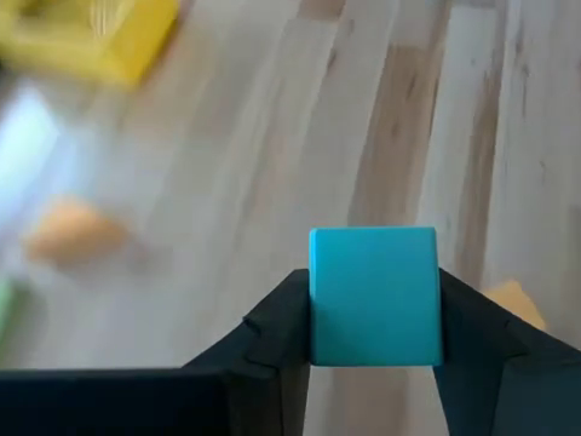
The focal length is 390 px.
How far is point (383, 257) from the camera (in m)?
0.089
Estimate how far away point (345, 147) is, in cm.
28.0
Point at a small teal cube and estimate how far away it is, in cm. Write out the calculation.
Location: (374, 290)
Opposite edges: (376, 228), (376, 365)
Span in the image = 365 - 228 = 137 px
Actual span ≈ 3.0 cm
Depth = focal length * actual span / span in the image = 390 * 3.0 / 137 = 8.5 cm
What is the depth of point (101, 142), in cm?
29.9
